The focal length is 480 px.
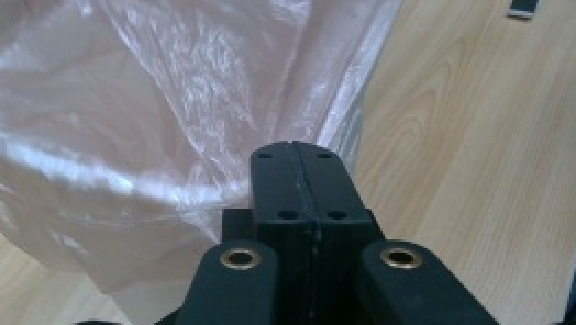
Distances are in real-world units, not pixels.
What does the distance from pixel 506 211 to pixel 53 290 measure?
277mm

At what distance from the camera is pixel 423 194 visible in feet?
1.020

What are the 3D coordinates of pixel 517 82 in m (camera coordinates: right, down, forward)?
(0.176, -0.062, 0.383)

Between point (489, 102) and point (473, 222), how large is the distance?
0.117 m

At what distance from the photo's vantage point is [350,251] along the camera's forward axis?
8.6 centimetres

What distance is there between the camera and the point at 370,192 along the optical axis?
1.031 ft

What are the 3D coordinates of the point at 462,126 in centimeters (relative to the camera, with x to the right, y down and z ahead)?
(12.4, -2.6, 35.3)

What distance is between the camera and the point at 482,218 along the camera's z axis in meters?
0.296

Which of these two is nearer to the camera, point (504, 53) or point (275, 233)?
point (275, 233)

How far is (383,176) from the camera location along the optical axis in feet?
1.062

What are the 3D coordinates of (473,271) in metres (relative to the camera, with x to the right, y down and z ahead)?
(0.103, 0.061, 0.271)

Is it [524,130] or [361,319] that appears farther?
[524,130]

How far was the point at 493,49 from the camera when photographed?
415mm

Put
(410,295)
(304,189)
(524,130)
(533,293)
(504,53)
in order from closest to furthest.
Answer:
(410,295) → (304,189) → (533,293) → (524,130) → (504,53)

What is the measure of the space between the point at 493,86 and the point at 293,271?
34.4 cm

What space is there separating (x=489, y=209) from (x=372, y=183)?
7.2 cm

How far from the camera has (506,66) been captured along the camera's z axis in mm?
399

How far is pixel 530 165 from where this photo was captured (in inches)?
12.73

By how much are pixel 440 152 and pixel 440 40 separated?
140mm

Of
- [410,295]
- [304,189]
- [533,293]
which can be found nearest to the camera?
[410,295]

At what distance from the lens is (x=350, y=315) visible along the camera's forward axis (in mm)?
87

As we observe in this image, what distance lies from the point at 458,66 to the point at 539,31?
8.8 cm

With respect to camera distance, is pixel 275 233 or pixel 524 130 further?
pixel 524 130
